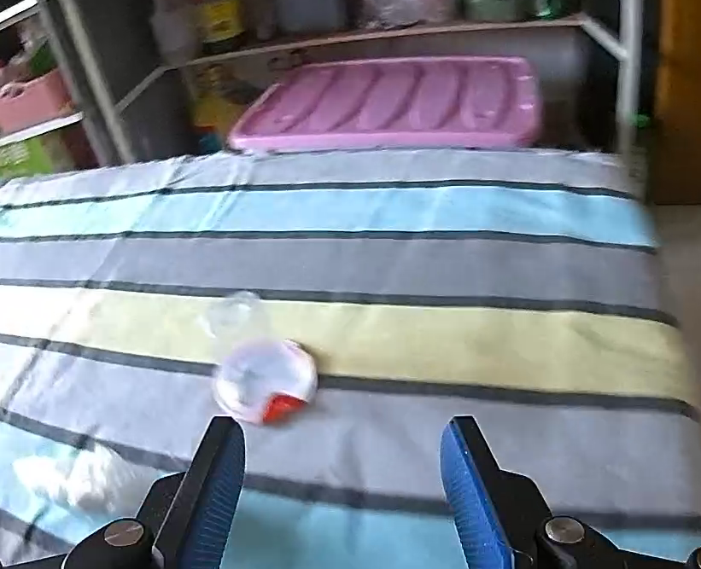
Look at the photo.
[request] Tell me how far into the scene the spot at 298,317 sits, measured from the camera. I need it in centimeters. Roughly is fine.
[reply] Looks like 25 cm.
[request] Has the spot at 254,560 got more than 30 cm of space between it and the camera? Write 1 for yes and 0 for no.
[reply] 0
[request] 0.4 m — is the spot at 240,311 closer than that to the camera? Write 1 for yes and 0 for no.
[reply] 1
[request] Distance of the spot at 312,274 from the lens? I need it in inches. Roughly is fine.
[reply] I'd estimate 11 in.
